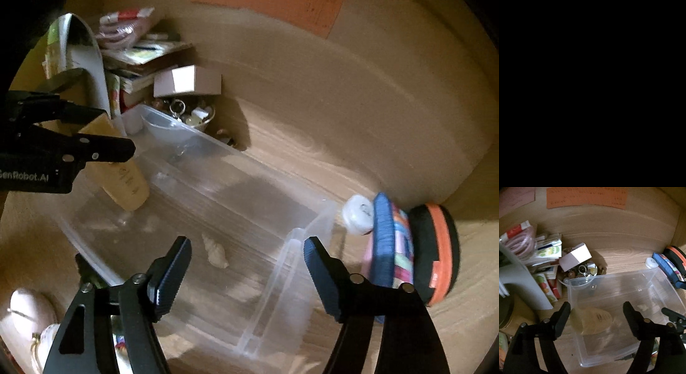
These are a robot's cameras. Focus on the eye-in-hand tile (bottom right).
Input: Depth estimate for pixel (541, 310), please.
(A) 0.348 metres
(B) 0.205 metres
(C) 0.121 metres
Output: B
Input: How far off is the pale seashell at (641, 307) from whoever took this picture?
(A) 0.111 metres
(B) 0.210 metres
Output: B
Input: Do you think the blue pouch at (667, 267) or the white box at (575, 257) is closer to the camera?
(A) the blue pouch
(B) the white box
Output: B
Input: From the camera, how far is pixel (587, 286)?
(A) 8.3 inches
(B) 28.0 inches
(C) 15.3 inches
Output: A
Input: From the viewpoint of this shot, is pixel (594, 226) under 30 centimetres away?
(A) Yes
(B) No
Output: A
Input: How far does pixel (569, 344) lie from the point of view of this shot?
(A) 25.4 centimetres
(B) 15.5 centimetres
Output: B
